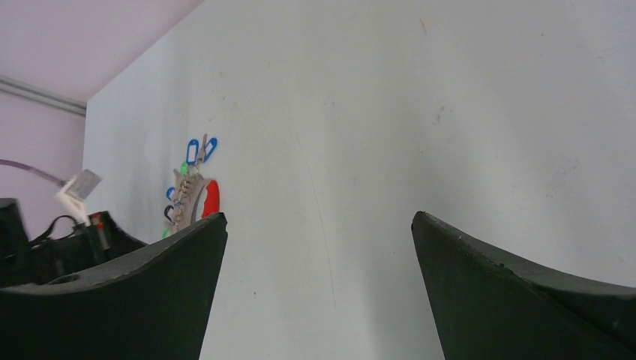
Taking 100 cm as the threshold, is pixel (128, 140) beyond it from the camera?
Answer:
no
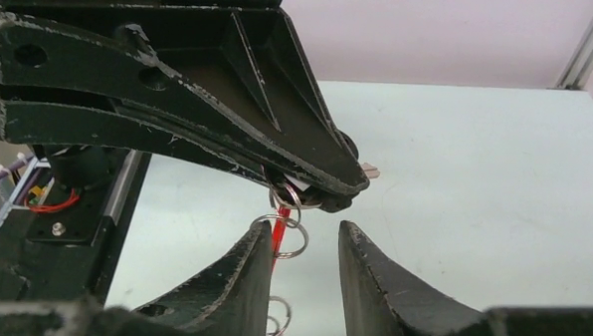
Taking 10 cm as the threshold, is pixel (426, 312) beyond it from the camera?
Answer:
no
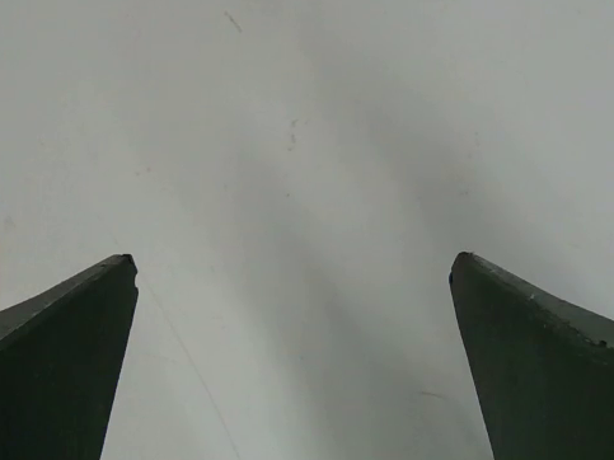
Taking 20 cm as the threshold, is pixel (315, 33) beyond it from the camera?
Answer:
yes
